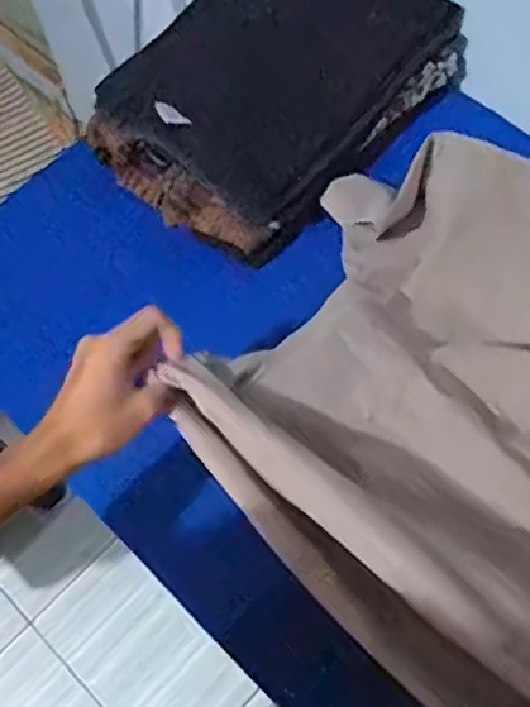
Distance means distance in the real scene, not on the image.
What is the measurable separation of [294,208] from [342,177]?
61mm

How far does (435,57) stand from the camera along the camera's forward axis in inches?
31.30

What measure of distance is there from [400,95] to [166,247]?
31.1 centimetres

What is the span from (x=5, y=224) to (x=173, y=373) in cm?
37.5

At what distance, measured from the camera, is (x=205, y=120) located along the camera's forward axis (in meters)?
0.753

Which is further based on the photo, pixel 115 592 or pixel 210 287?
pixel 115 592

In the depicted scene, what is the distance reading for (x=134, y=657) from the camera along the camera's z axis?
4.389 feet

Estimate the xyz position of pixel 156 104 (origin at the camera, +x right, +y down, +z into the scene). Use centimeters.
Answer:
(-11.1, -25.6, 72.9)

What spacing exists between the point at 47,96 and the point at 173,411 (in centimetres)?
166.3

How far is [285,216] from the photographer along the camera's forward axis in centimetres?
76.5

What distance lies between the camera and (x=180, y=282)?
2.547 feet

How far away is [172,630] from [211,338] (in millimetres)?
794

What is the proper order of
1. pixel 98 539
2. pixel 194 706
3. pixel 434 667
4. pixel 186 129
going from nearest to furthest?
1. pixel 434 667
2. pixel 186 129
3. pixel 194 706
4. pixel 98 539

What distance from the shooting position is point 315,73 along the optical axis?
0.775m

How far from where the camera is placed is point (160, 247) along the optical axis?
77.7cm

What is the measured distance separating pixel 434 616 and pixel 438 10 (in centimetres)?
63.2

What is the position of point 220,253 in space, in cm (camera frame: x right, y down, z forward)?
(-4.8, -10.8, 76.6)

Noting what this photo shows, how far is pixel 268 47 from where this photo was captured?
78.3cm

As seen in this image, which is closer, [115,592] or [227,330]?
[227,330]

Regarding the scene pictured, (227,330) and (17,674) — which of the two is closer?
(227,330)

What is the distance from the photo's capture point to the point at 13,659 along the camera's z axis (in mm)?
1352

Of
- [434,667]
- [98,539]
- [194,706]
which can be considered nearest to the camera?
[434,667]

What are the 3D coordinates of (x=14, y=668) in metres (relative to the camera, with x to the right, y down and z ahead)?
(-0.473, 0.595, 1.344)
